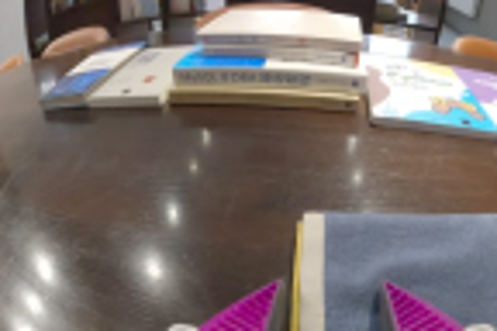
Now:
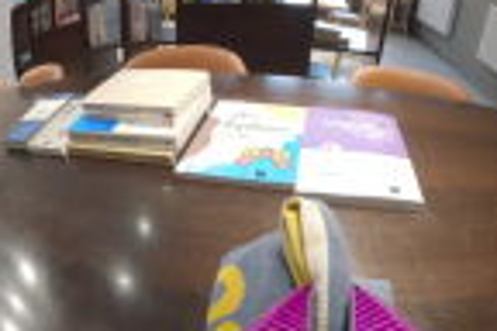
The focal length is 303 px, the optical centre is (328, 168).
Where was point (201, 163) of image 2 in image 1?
[399, 109]
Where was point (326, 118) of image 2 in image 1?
[474, 78]
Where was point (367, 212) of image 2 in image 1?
out of view
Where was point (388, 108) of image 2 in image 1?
out of view
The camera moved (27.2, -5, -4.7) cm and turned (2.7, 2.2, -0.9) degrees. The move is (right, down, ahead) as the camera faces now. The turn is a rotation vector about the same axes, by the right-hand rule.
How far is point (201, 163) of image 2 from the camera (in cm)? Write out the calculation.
Same point in image 1: (399, 109)
Lens distortion: too large to triangulate
Estimated depth ≈ 43.6 cm
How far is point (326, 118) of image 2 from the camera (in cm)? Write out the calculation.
Same point in image 1: (474, 78)
Lens distortion: too large to triangulate
Estimated depth ≈ 58.8 cm
